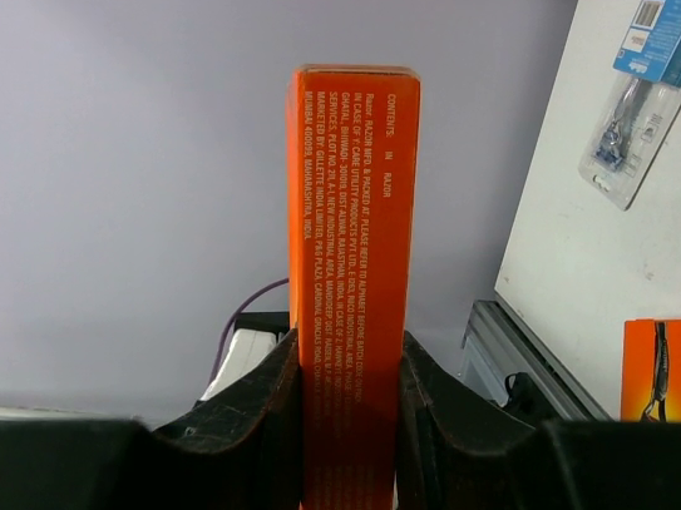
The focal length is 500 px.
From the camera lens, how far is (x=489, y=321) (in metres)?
0.744

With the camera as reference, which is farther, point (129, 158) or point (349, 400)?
point (129, 158)

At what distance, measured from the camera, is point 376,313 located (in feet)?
0.356

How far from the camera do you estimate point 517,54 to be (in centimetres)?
68.0

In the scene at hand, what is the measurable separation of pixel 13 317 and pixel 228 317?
31.9 centimetres

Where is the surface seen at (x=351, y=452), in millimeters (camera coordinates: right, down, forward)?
(3, 48, 117)

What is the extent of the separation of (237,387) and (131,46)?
26.00 inches

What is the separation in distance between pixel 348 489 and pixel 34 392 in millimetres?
849

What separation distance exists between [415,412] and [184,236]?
2.257 ft

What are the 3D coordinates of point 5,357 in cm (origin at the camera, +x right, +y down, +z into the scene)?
(-52.0, 16.0, 76.6)

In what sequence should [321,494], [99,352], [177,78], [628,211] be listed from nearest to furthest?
[321,494] → [628,211] → [177,78] → [99,352]

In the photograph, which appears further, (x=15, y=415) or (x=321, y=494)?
(x=15, y=415)

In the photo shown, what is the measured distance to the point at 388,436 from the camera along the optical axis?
0.383 feet

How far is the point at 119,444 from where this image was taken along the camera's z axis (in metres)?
0.036

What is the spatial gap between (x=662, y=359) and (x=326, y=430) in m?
0.370

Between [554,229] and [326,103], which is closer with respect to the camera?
[326,103]

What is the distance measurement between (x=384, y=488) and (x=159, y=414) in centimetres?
80.0

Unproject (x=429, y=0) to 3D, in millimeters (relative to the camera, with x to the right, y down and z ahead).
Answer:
(117, -333, 649)

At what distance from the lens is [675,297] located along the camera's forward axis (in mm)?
405

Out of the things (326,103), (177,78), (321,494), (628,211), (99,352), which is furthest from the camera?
(99,352)

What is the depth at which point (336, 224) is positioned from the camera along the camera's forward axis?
0.340 feet

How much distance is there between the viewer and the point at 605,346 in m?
0.483

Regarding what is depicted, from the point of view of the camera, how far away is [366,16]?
25.57 inches
